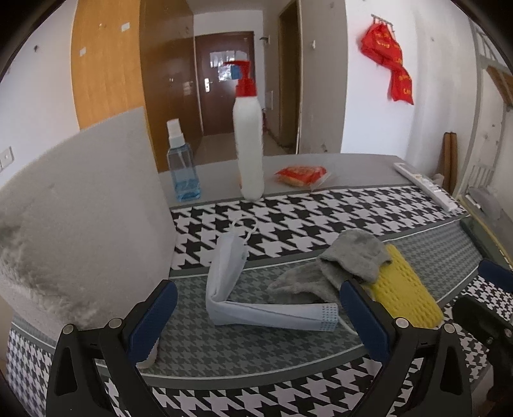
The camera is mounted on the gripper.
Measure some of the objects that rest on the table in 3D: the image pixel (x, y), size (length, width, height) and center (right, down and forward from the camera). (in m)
white face mask: [231, 252], [0.124, 0.075, 0.046], [-0.004, 0.066, 0.147] m

